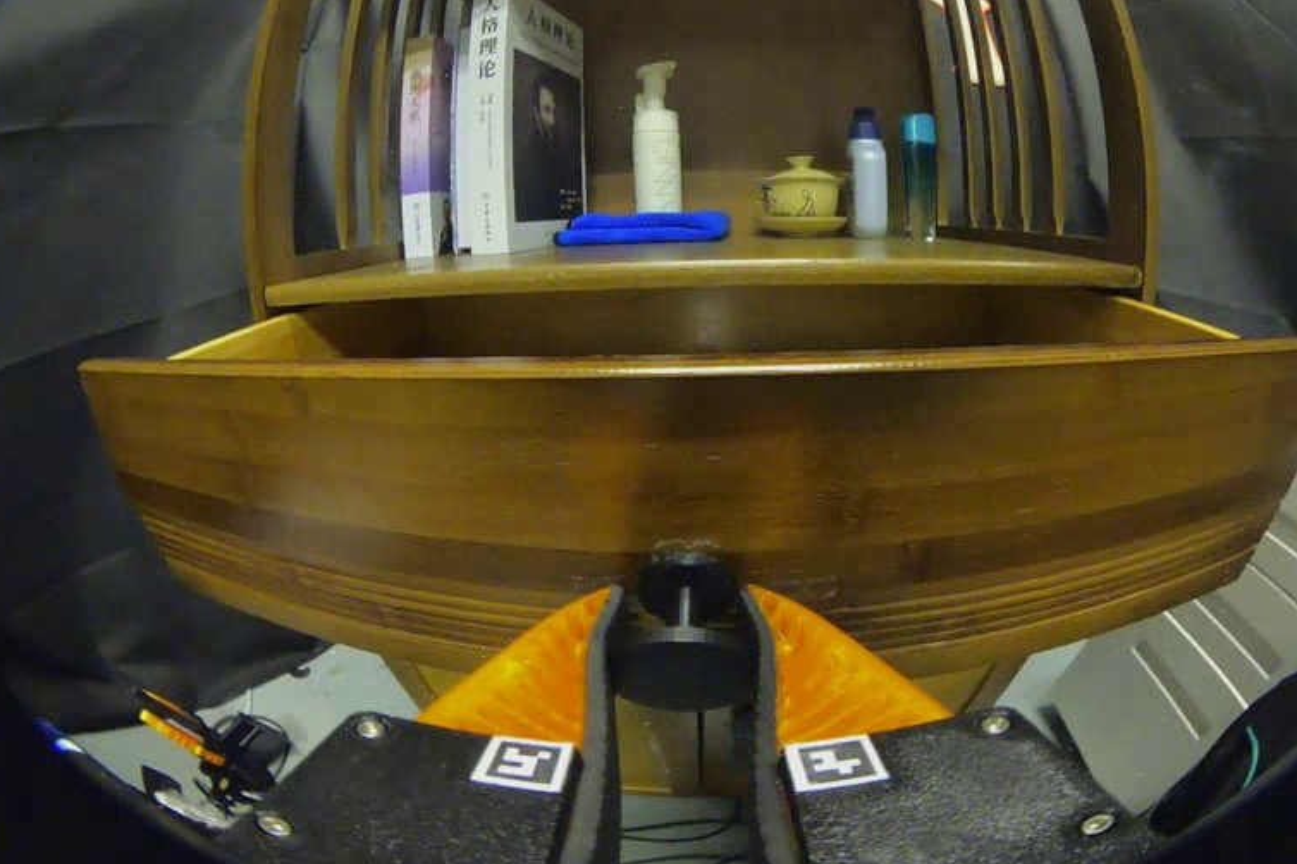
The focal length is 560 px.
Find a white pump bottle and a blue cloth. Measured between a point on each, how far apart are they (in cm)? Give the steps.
White pump bottle: pixel (654, 119), depth ≈ 47.4 cm
Blue cloth: pixel (654, 226), depth ≈ 45.6 cm
Offset across the image ≈ 12.7 cm
Depth offset = 47.4 - 45.6 = 1.8 cm
Straight-line distance = √(offset across the image² + depth offset²) = √(12.7² + 1.8²) = 12.8 cm
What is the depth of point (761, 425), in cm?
14.3
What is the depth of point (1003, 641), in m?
0.16
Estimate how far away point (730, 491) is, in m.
0.15
